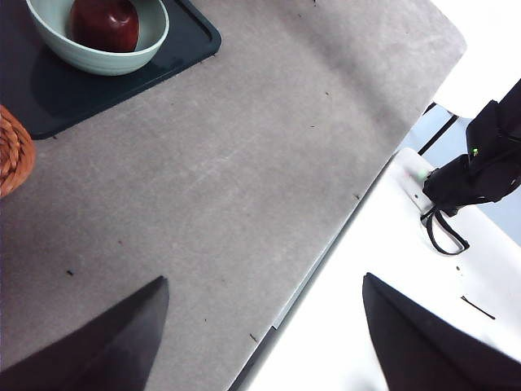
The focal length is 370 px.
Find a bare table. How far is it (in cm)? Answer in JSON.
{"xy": [244, 163], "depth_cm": 40.7}
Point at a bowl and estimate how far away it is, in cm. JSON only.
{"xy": [98, 49], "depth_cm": 34.8}
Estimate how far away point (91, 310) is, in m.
0.282
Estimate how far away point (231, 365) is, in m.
0.310
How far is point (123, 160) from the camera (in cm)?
34.6
